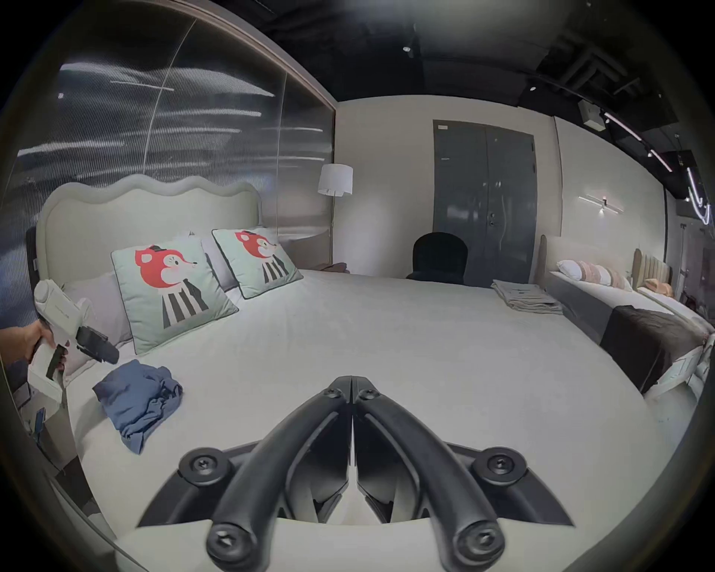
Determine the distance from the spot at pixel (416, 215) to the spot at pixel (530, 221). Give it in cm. 157.9 centimetres
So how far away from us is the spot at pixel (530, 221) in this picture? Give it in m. 2.067 metres
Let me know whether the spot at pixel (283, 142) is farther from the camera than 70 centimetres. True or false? true
